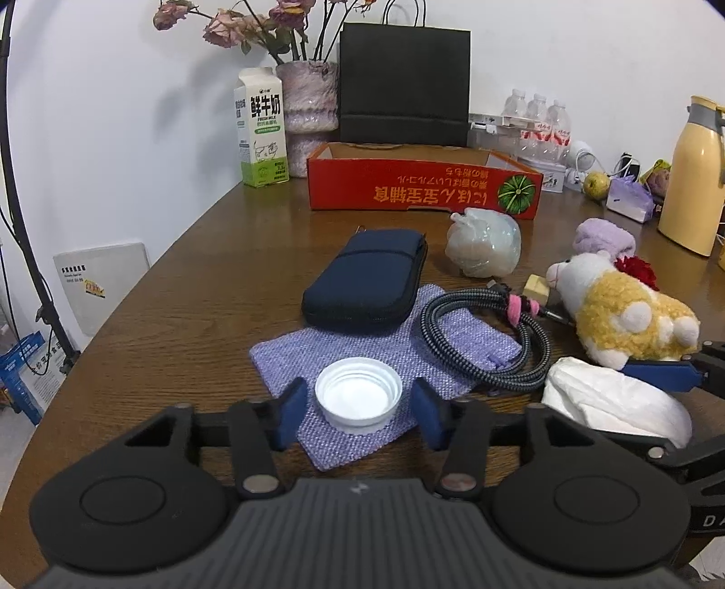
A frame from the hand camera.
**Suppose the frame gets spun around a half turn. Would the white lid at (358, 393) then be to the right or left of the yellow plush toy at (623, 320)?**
right

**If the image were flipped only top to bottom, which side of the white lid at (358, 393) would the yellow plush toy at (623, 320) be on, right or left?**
right

